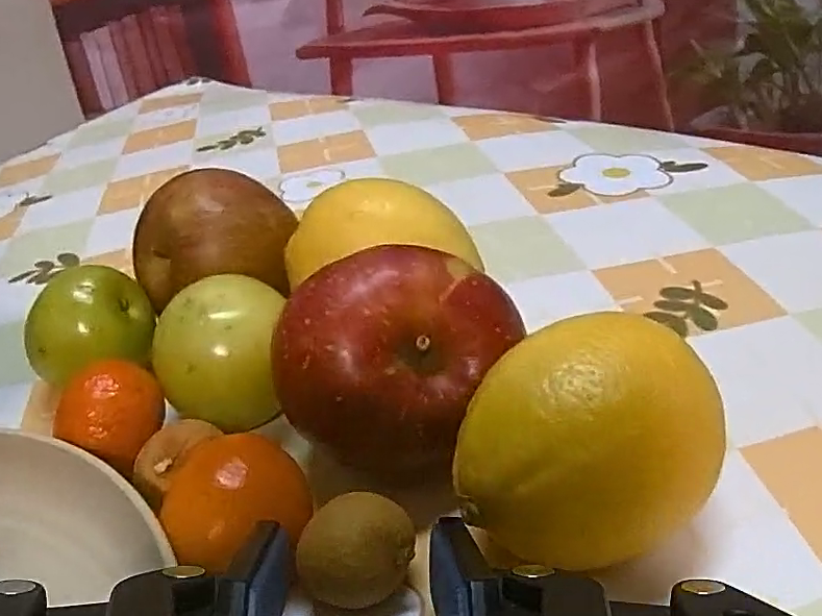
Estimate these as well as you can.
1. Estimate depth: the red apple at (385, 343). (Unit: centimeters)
18.8 centimeters
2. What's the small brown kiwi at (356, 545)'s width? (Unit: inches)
1.0 inches
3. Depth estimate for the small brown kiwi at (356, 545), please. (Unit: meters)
0.169 meters
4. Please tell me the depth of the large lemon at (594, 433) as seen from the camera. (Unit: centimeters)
14.9 centimeters
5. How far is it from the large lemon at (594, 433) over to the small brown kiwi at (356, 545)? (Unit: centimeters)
5.8 centimeters
